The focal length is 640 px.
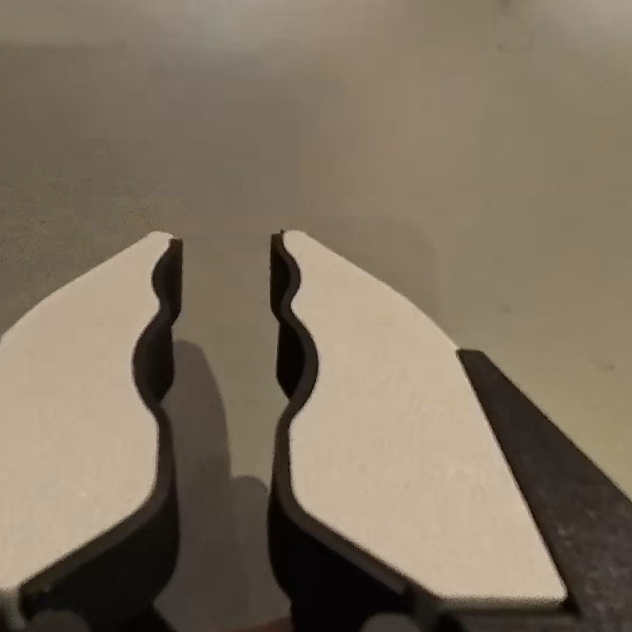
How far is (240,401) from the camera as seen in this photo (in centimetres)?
17.1

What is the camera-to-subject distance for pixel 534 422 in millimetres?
88

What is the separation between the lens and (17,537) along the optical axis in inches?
2.55

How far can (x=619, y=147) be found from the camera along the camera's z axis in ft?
0.795

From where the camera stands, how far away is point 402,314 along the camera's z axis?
0.104m

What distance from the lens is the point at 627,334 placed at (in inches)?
8.11

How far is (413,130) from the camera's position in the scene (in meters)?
0.228
